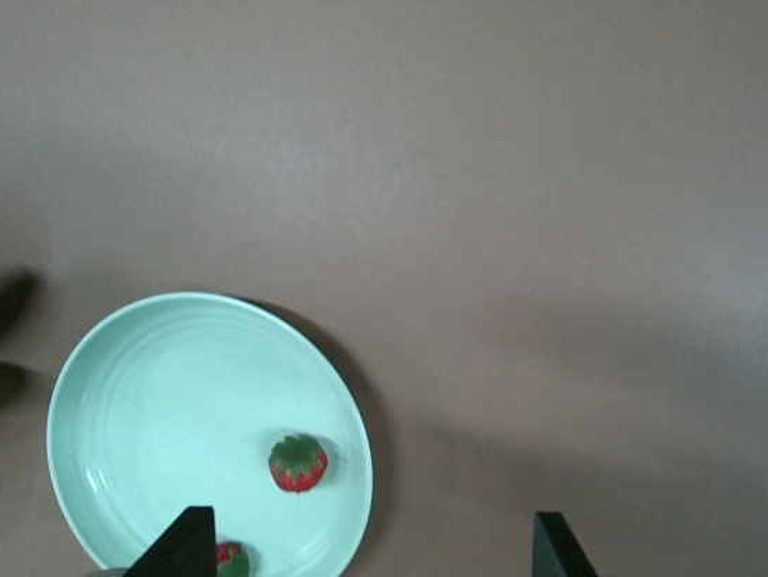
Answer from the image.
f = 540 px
The lateral correction needed for the small strawberry at (232,562) is to the left.
In the gripper's forward direction, the gap from the tips to the plate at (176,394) measures 165 mm.
The forward offset of the small strawberry at (232,562) from the gripper's fingertips along the gripper's pointing direction is 149 mm.
To bring the tool in line with the plate, nudge it left.
